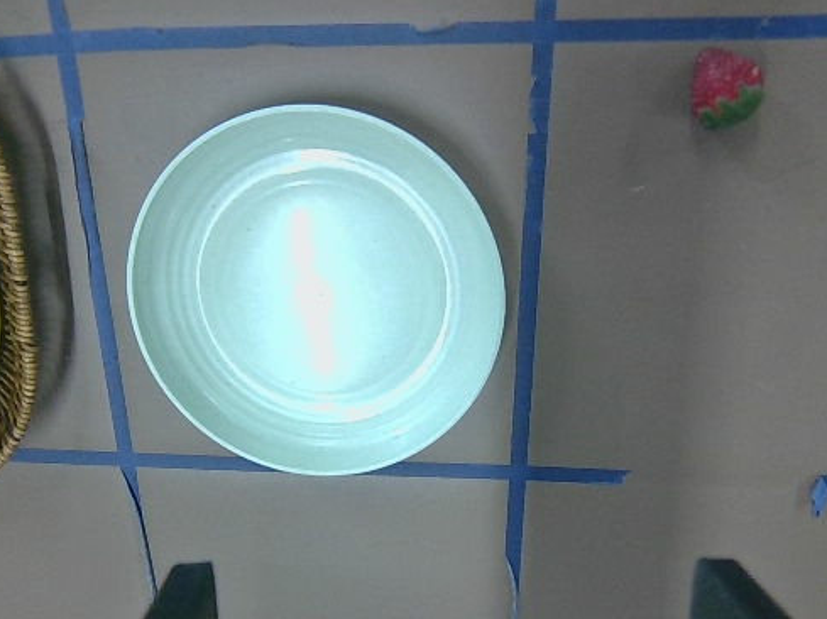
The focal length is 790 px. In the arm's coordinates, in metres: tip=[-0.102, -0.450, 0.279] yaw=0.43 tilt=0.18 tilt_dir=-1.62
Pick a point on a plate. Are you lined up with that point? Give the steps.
Plate: pixel (317, 296)
Where the gripper would land: (471, 278)
Offset right in the picture ≈ -0.081 m
Offset up in the picture ≈ -0.012 m
Picture right, in the arm's axes = (cos(yaw), sin(yaw)) = (cos(0.43), sin(0.43)) = (0.909, 0.417)
Picture up, in the arm's axes = (-sin(yaw), cos(yaw)) = (-0.417, 0.909)
Move = offset right · picture right + offset up · picture up = -0.081 · (0.909, 0.417) + (-0.012) · (-0.417, 0.909) = (-0.069, -0.045) m
Goal = tip + move = (-0.102, -0.450) + (-0.069, -0.045) = (-0.171, -0.495) m
Length of the move = √((-0.069)² + (-0.045)²) = 0.082 m
Lined up (within 0.02 m)? 0.082 ≥ 0.02, so no
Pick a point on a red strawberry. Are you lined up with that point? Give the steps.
Red strawberry: pixel (726, 88)
Where the gripper would land: (471, 278)
Offset right in the picture ≈ 0.112 m
Offset up in the picture ≈ 0.090 m
Picture right, in the arm's axes = (cos(yaw), sin(yaw)) = (cos(0.43), sin(0.43)) = (0.909, 0.417)
Picture up, in the arm's axes = (-sin(yaw), cos(yaw)) = (-0.417, 0.909)
Move = offset right · picture right + offset up · picture up = 0.112 · (0.909, 0.417) + 0.090 · (-0.417, 0.909) = (0.064, 0.129) m
Goal = tip + move = (-0.102, -0.450) + (0.064, 0.129) = (-0.038, -0.321) m
Length of the move = √(0.064² + 0.129²) = 0.144 m
Lined up (within 0.02 m)? 0.144 ≥ 0.02, so no
